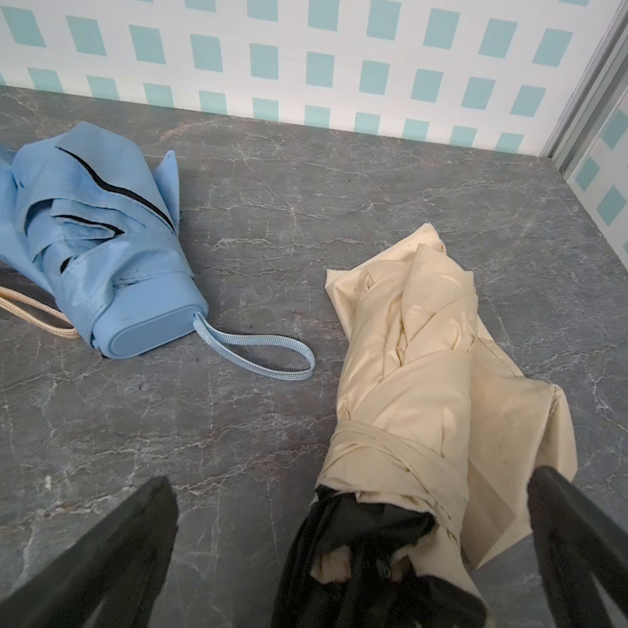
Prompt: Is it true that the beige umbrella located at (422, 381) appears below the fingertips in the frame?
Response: No.

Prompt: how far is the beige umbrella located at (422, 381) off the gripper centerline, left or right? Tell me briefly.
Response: Around 0.031m to the right.

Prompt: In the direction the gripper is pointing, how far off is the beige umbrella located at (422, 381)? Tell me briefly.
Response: Close to 0.055m.

